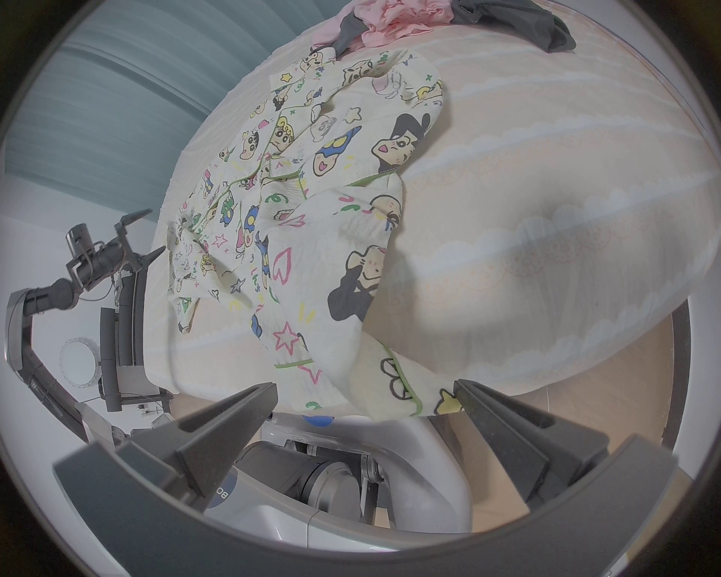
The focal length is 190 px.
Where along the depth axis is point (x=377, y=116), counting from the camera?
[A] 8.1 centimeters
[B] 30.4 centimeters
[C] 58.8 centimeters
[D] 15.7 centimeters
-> [D] 15.7 centimeters
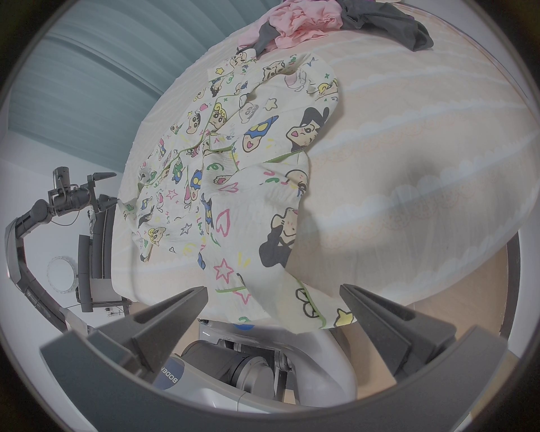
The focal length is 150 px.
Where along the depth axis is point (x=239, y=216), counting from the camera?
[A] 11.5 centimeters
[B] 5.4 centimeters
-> [A] 11.5 centimeters
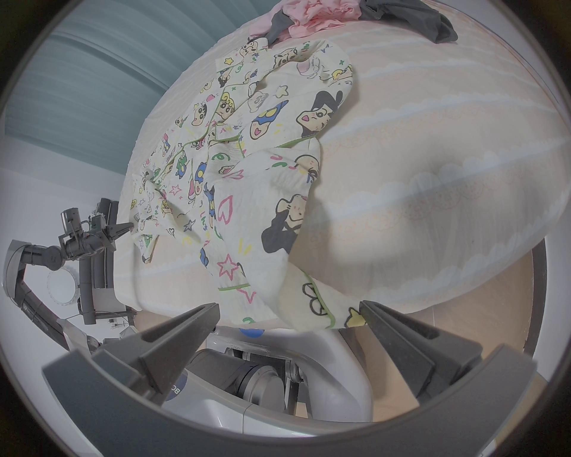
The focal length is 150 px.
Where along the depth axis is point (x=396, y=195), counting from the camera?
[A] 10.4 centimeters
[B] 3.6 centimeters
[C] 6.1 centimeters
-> [A] 10.4 centimeters
